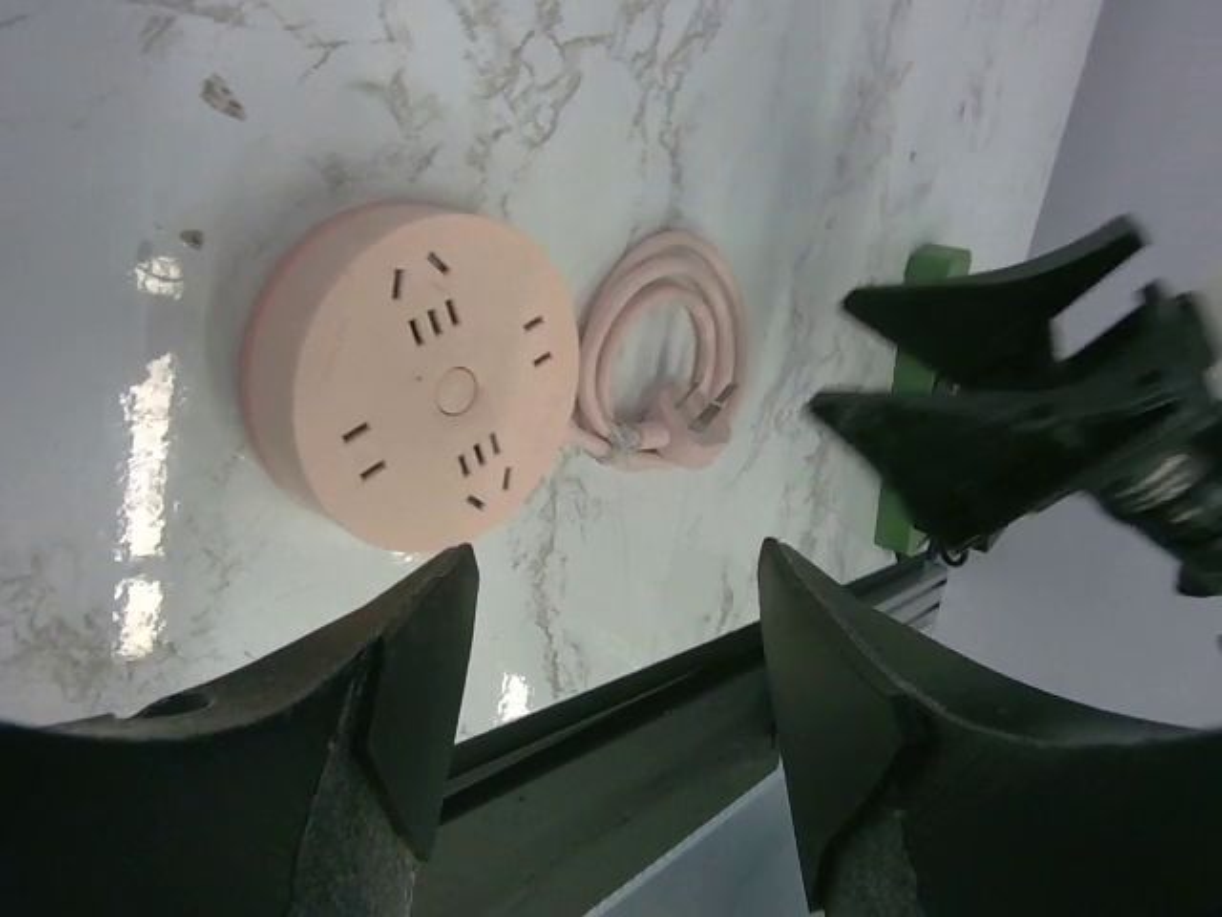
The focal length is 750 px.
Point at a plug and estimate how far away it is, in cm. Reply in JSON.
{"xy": [697, 425], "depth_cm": 31.8}
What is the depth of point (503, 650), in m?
0.31
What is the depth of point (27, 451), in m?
0.17
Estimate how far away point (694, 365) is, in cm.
35.7
